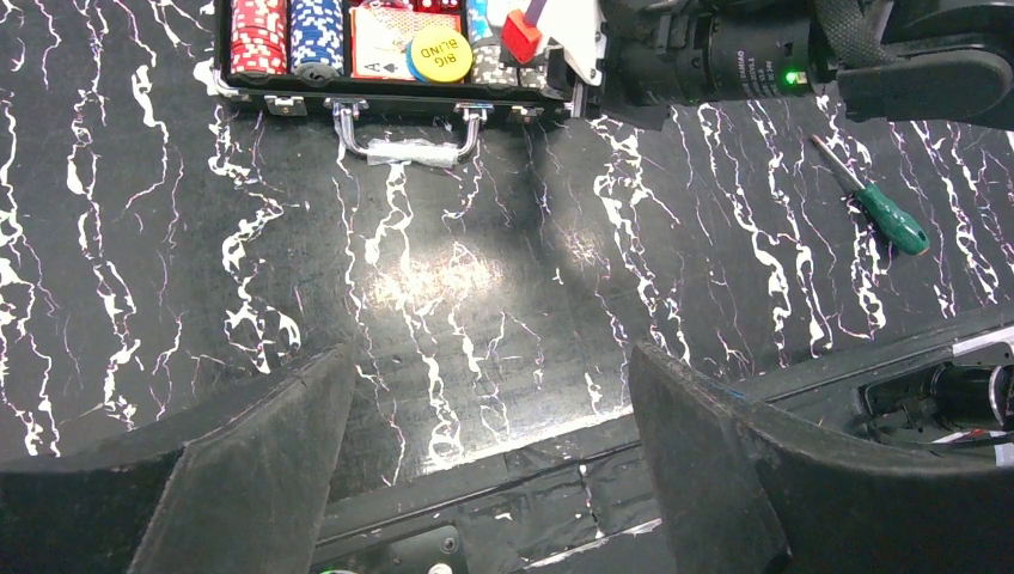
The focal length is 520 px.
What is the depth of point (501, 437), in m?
0.423
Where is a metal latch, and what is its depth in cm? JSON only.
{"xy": [283, 107], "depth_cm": 39.8}
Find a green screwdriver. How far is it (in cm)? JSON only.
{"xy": [899, 226], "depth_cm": 52.0}
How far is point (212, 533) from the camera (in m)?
0.077
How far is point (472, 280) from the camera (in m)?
0.439
